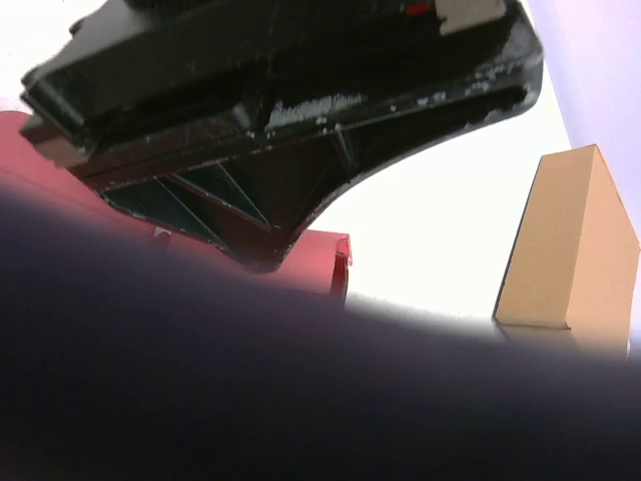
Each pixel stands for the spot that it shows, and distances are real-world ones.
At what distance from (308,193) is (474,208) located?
1.015ft

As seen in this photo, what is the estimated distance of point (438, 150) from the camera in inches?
13.48

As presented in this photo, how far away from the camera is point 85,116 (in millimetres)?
76

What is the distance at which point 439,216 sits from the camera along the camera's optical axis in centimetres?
33.2

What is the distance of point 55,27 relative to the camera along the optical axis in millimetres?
159

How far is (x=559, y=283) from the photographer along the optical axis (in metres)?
0.337

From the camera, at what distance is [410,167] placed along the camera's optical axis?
31.2cm

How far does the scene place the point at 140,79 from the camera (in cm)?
7.2

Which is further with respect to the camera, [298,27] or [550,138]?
[550,138]

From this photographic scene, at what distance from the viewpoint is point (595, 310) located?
35.6 centimetres

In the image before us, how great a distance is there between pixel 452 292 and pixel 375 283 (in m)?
0.098

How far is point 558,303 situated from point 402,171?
17.2 cm

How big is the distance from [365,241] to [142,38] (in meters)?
0.214

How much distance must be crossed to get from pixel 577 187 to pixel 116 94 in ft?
1.429

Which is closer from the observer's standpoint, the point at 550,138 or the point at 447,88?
the point at 447,88

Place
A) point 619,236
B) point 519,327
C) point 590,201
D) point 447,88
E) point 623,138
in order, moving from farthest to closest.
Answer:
point 623,138
point 619,236
point 590,201
point 519,327
point 447,88

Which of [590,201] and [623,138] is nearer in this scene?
[590,201]

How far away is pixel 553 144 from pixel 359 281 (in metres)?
0.421

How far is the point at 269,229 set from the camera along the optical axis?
4.83 inches

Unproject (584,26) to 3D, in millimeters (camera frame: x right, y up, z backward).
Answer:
(346, 276, -507)

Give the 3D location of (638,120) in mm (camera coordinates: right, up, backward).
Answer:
(451, 167, -550)

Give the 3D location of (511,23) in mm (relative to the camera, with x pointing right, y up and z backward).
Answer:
(28, 31, -56)

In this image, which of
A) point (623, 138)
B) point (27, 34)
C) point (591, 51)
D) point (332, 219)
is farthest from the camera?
point (623, 138)
